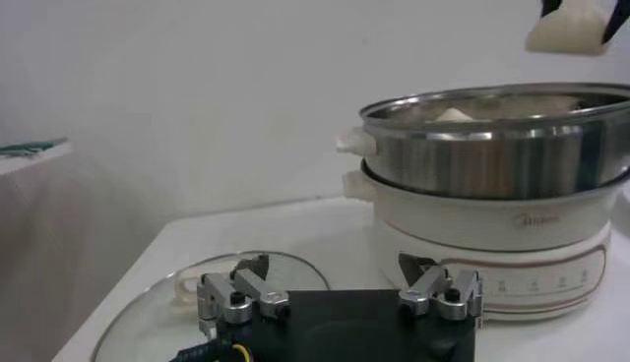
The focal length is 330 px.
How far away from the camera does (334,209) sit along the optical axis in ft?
2.262

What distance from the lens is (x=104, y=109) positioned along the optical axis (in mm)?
659

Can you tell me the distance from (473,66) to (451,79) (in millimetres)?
53

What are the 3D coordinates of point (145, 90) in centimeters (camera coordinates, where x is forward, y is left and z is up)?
(65.4, 34.4, 19.3)

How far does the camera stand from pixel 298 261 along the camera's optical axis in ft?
1.654

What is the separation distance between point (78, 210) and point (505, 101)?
87.3 cm

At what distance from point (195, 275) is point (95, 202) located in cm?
48.6

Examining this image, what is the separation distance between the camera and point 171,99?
663 mm

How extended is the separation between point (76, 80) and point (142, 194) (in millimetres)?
259

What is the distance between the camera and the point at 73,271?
0.769 meters

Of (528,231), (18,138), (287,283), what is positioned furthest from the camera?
(18,138)

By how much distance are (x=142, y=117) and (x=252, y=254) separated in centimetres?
38.0

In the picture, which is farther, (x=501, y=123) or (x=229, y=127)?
(x=229, y=127)

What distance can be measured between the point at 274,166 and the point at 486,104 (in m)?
0.429

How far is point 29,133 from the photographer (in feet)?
2.177

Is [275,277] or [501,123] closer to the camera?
[501,123]

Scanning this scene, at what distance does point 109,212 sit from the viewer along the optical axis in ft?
2.400

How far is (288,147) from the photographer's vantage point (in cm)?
71.2

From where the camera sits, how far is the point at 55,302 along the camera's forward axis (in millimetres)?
788

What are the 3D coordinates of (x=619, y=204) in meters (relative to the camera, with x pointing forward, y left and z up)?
(0.556, -0.526, -0.031)

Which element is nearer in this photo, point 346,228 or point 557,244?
point 557,244

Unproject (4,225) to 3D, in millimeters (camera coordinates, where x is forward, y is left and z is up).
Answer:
(718, 692, -88)

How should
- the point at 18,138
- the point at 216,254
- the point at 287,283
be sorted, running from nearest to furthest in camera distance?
the point at 287,283 → the point at 216,254 → the point at 18,138
